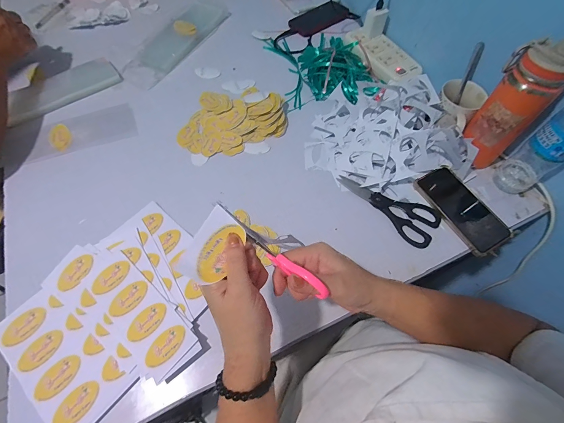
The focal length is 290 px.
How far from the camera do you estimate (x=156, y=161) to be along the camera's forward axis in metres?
0.586

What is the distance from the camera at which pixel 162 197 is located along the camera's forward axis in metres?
0.542

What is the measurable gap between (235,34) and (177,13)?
0.610 feet

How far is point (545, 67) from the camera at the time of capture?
404 mm

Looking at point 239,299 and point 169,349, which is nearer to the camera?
point 239,299

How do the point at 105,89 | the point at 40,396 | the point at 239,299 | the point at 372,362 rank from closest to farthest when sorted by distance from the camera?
the point at 239,299
the point at 372,362
the point at 40,396
the point at 105,89

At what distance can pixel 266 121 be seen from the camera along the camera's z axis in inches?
24.15

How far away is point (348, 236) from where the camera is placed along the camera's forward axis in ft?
1.657

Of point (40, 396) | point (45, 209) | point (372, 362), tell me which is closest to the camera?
point (372, 362)

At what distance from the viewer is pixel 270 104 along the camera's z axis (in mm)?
625

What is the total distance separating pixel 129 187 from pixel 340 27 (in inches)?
27.58

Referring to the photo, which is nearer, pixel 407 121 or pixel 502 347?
pixel 502 347

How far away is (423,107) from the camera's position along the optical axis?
20.41 inches

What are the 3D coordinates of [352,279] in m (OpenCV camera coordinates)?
(0.072, 0.070, 0.294)

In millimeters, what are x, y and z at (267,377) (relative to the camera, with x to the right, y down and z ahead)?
(-15, 169, 292)

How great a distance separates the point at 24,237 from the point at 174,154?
29.6 cm

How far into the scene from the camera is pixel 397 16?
0.696 m

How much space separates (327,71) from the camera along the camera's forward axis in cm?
67.2

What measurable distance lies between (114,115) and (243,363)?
62.6 centimetres

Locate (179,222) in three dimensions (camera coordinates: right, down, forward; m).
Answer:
(-0.185, 0.020, 0.515)

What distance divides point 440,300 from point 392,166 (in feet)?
0.899

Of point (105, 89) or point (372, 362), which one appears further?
point (105, 89)

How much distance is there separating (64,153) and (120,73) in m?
0.259
